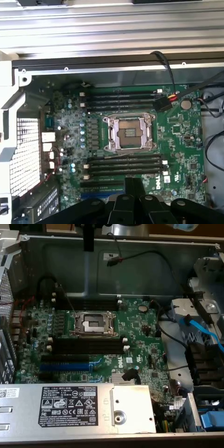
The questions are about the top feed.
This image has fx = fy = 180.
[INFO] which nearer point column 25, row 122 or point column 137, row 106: point column 25, row 122
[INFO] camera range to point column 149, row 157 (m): 0.356
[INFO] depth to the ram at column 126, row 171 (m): 0.356
